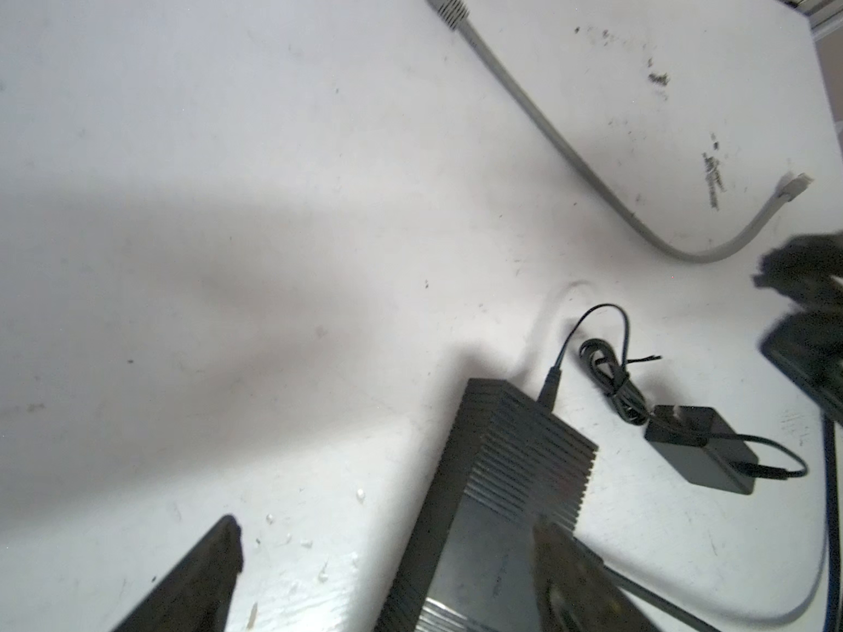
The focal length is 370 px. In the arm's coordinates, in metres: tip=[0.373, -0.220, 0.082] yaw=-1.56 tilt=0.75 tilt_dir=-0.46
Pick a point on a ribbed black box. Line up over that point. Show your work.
Ribbed black box: pixel (514, 469)
Going straight down, the gripper lands at: (313, 479)
Offset right in the image ~ 0.083 m
Offset up in the image ~ 0.003 m
Image right, in the arm's axes = (cos(yaw), sin(yaw)) = (cos(-1.56), sin(-1.56)) = (0.011, -1.000)
Image up, in the arm's axes = (-sin(yaw), cos(yaw)) = (1.000, 0.011)
Move = offset right * image right + offset up * image up = 0.083 * (0.011, -1.000) + 0.003 * (1.000, 0.011) = (0.004, -0.083) m
Goal = tip + move = (0.373, -0.220) + (0.004, -0.083) = (0.377, -0.303) m
Length of the move = sqrt(0.004**2 + (-0.083)**2) = 0.083 m
Lined up already (within 0.02 m)? 0.083 >= 0.02, so no
